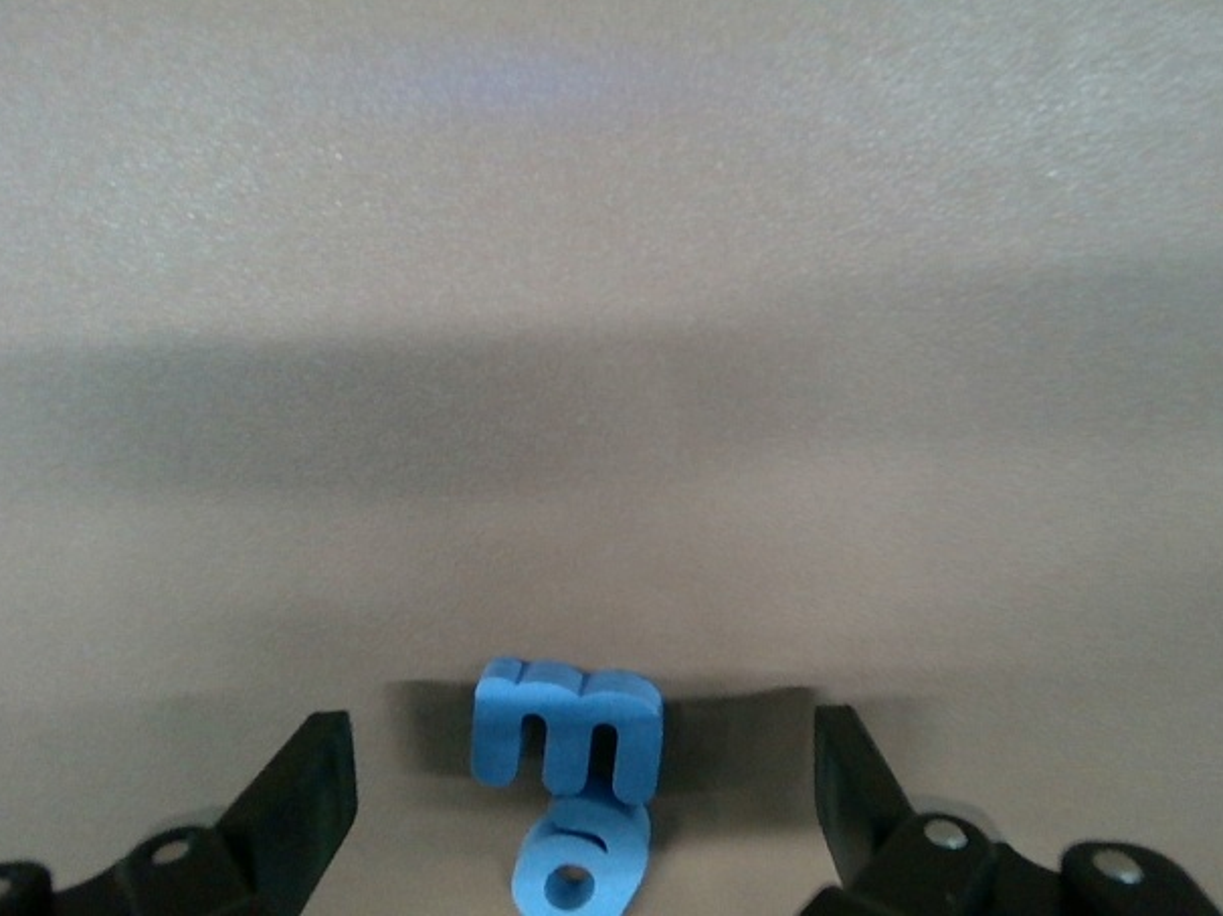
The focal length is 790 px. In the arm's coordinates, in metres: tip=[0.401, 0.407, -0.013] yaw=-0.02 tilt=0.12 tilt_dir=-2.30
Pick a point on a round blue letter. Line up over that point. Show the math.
Round blue letter: pixel (585, 860)
Spot straight below the gripper: (585, 718)
Offset right in the image ≈ 0.001 m
Offset up in the image ≈ -0.022 m
Image right, in the arm's axes = (cos(yaw), sin(yaw)) = (cos(-0.02), sin(-0.02)) = (1.000, -0.020)
Image up, in the arm's axes = (-sin(yaw), cos(yaw)) = (0.020, 1.000)
Move = offset right × image right + offset up × image up = 0.001 × (1.000, -0.020) + (-0.022) × (0.020, 1.000) = (0.001, -0.022) m
Goal = tip + move = (0.401, 0.407) + (0.001, -0.022) = (0.402, 0.385) m
Distance to move = √(0.001² + (-0.022)²) = 0.022 m
Lined up before moving (within 0.02 m)? 0.022 ≥ 0.02, so no
